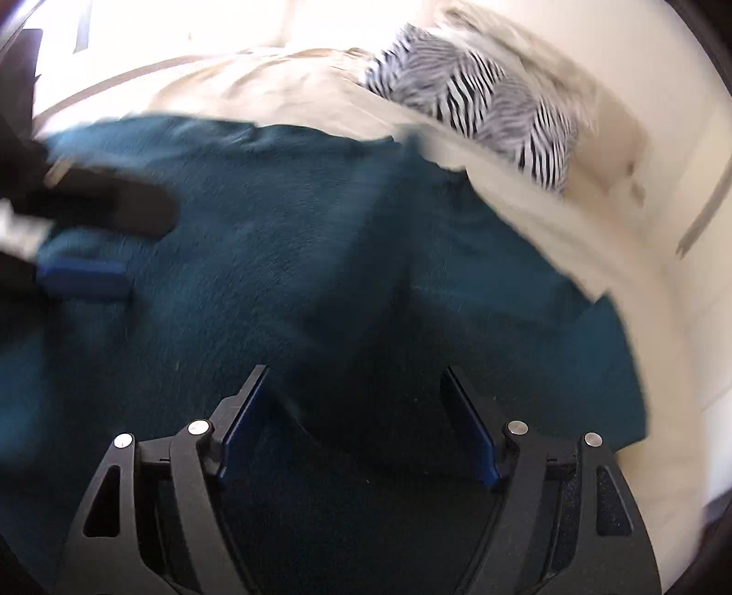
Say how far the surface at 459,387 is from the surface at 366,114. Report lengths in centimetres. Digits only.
35
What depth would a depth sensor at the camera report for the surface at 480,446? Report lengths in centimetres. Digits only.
7
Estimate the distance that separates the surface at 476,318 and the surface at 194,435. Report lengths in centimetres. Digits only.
16
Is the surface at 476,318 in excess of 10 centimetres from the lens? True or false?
true
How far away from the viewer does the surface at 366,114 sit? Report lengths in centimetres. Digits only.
31
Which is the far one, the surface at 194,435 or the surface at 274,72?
surface at 274,72
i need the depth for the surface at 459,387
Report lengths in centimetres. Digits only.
9
